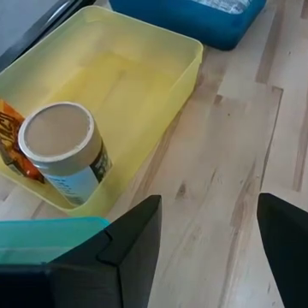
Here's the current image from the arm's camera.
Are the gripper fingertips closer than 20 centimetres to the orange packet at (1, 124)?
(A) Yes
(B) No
B
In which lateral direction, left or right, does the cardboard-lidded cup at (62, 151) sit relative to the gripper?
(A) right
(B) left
B
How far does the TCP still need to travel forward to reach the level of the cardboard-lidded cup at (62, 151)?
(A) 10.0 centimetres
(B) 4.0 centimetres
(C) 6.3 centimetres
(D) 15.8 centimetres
A
